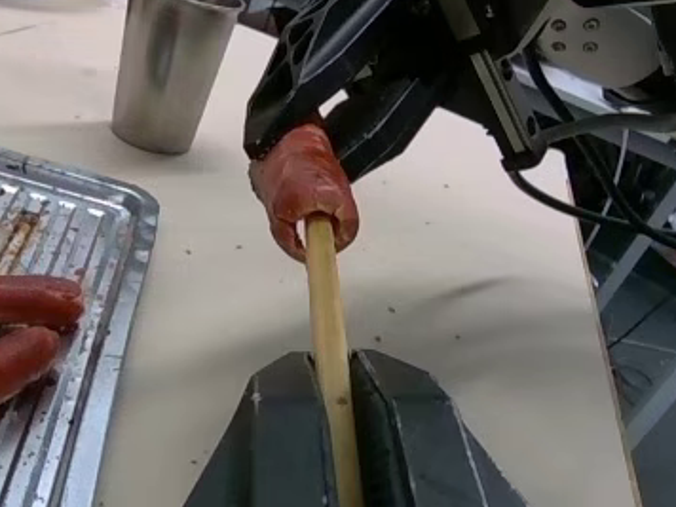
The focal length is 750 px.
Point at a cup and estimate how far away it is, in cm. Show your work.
Location: (179, 16)
Opposite edges: (123, 45), (214, 79)
Apparent size = √((214 - 123)² + (79 - 45)²) = 97 px
Actual size ≈ 5.3 cm
Depth = focal length · actual size / apparent size = 750 · 5.3 / 97 = 41.0 cm
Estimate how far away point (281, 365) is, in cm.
8.8
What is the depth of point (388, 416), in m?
0.075
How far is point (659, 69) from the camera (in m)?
0.299
